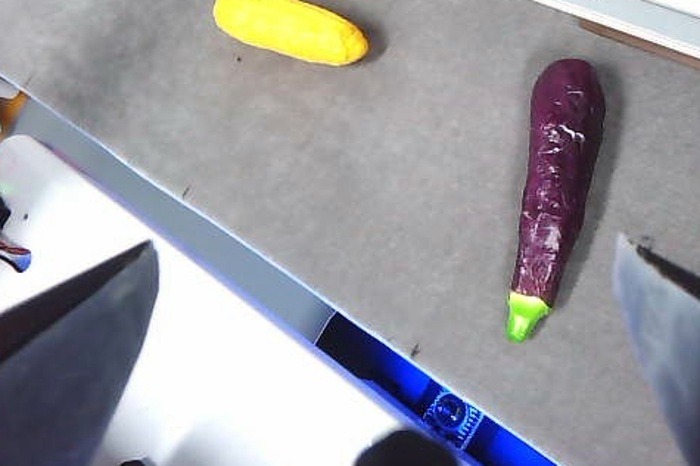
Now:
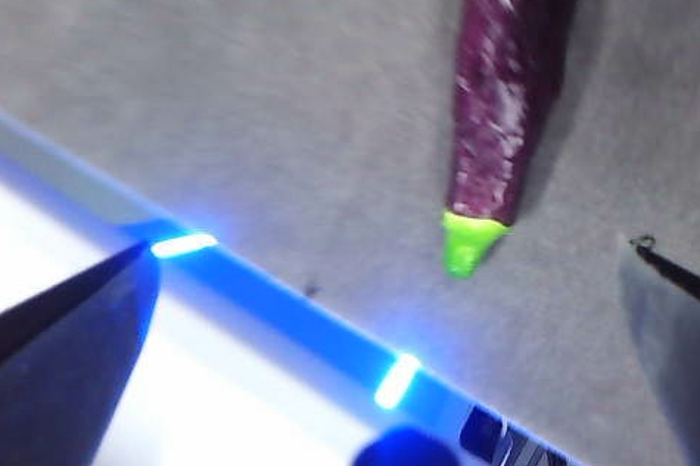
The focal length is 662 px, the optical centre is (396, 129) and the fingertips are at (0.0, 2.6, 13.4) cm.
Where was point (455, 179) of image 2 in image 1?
[518, 272]
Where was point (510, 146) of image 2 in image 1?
[552, 253]
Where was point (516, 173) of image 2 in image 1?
[555, 270]
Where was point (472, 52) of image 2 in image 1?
[533, 196]
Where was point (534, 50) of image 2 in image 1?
[568, 199]
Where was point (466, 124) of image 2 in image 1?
[527, 238]
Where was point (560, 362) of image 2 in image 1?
[577, 407]
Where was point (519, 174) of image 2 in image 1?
[557, 273]
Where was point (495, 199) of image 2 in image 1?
[542, 286]
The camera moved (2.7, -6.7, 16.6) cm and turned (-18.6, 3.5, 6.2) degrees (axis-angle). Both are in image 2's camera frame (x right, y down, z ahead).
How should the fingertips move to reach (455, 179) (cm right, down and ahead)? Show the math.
Match in image 1: (518, 272)
Lens distortion: small
Without the rotation = (518, 272) rotated by (18.6, -3.5, -6.2) degrees = (478, 43)
Parallax in y = 43 - 179 = -136 px
Pixels from centre = 43 - 129 = -86 px
Depth = (focal length * move down - pixels from centre * move ahead) / parallax = (662 * (-6.7) - (-86) * 16.6) / (-136) = (-4435.4 - (-1427.6)) / (-136) = -3007.8 / (-136) = 22.1 cm
Right of the camera = (x - centre x) * depth / focal length = (455 - 396) * 22.1 / 662 = 2.0 cm
Down from the camera = (y - centre y) * depth / focal length = (179 - 129) * 22.1 / 662 = 1.7 cm
From the fingertips = (right, down, depth) - fingertips = (2.0, 1.7, 22.1) - (0.0, 2.6, 13.4) = (2.0, -0.9, 8.7) cm
Between the fingers? no
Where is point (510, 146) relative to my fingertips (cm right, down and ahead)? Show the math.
Match in image 1: (552, 253)
Lens distortion: small
Without the rotation = (552, 253) rotated by (18.6, -3.5, -6.2) degrees = (510, 21)
Parallax in y = 21 - 146 = -125 px
Pixels from centre = 21 - 129 = -108 px
Depth = (focal length * move down - pixels from centre * move ahead) / parallax = (662 * (-6.7) - (-108) * 16.6) / (-125) = (-4435.4 - (-1792.8)) / (-125) = -2642.6 / (-125) = 21.1 cm
Right of the camera = (x - centre x) * depth / focal length = (510 - 396) * 21.1 / 662 = 3.6 cm
Down from the camera = (y - centre y) * depth / focal length = (146 - 129) * 21.1 / 662 = 0.5 cm
From the fingertips = (right, down, depth) - fingertips = (3.6, 0.5, 21.1) - (0.0, 2.6, 13.4) = (3.6, -2.1, 7.7) cm
Between the fingers? no
